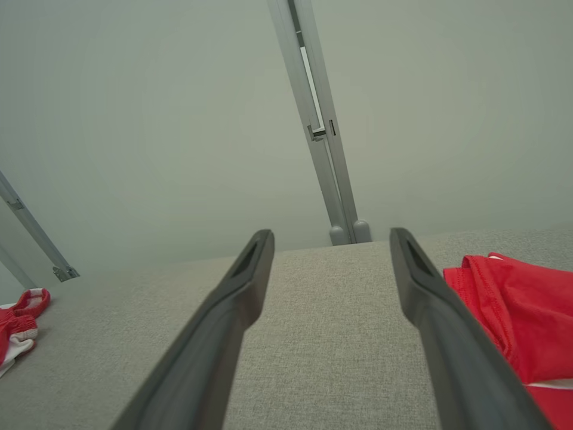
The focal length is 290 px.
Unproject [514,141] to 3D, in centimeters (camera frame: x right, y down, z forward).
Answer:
(43.9, -14.2, 51.1)

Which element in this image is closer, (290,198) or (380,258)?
(380,258)

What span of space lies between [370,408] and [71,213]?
94.7cm

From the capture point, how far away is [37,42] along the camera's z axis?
655 mm

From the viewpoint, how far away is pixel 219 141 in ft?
2.193

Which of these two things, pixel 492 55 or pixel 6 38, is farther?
pixel 6 38

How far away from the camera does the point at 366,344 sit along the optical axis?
25.5cm

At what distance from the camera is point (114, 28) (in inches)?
23.81

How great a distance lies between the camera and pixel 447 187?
1.938 ft

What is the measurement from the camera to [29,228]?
0.922 m

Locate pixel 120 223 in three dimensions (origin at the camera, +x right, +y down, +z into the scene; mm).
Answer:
(-450, 22, 849)

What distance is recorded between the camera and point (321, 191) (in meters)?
0.668

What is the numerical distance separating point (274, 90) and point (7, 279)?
35.27 inches

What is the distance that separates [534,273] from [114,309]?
510 millimetres

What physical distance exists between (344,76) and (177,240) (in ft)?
1.962

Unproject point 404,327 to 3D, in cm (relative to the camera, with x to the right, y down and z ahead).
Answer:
(10.8, 10.4, 25.8)

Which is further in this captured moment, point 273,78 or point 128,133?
point 128,133

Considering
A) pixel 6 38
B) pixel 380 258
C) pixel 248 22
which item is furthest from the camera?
pixel 6 38

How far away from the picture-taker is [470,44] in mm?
453

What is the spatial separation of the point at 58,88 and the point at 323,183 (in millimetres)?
634

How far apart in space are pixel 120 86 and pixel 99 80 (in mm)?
50

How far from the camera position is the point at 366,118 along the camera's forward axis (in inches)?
22.29

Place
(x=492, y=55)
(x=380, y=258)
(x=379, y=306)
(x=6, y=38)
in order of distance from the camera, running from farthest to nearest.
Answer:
(x=6, y=38) → (x=492, y=55) → (x=380, y=258) → (x=379, y=306)
